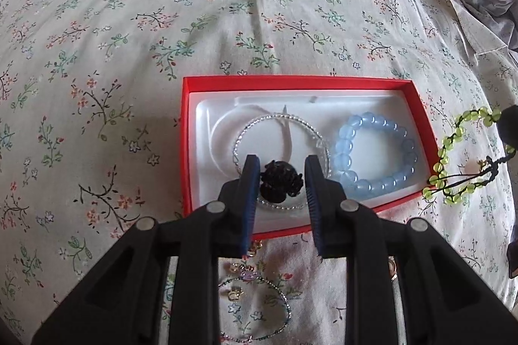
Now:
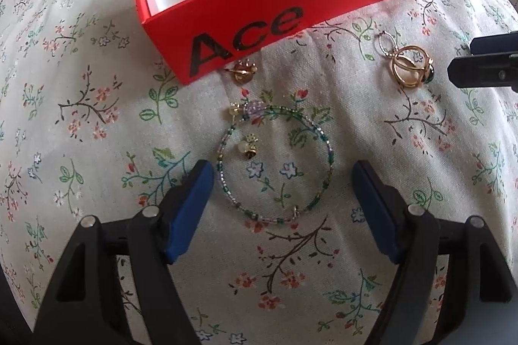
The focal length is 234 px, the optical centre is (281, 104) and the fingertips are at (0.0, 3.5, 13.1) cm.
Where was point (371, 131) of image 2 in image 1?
[323, 312]
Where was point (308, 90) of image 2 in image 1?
[292, 275]
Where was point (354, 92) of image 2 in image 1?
[324, 286]
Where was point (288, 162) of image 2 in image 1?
[258, 311]
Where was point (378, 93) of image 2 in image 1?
[342, 288]
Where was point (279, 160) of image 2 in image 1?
[253, 308]
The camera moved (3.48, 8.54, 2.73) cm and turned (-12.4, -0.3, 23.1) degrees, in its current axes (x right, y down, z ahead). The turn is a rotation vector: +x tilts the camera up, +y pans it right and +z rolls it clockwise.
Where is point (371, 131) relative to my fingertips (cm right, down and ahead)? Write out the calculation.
Match in image 1: (323, 312)
Lens distortion: too large to triangulate
Depth by eye ~ 12.0 cm
Right of the camera ~ 4.9 cm
Down from the camera ~ 1.4 cm
Offset = (right, down, depth) - fingertips = (4.9, 1.4, 12.0) - (0.0, 3.5, 13.1) = (4.9, -2.1, -1.1) cm
Would the fingertips close on that exact spot? no
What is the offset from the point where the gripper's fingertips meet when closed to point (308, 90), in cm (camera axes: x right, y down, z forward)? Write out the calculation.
Match in image 1: (292, 275)
Lens distortion: too large to triangulate
Depth by eye ~ 12.9 cm
Right of the camera = (x - centre x) * depth / focal length = (308 - 281) * 12.9 / 234 = 1.5 cm
Down from the camera = (y - centre y) * depth / focal length = (90 - 104) * 12.9 / 234 = -0.8 cm
Offset = (right, down, depth) - fingertips = (1.5, -0.8, 12.9) - (0.0, 3.5, 13.1) = (1.5, -4.3, -0.2) cm
Would the fingertips close on that exact spot? no
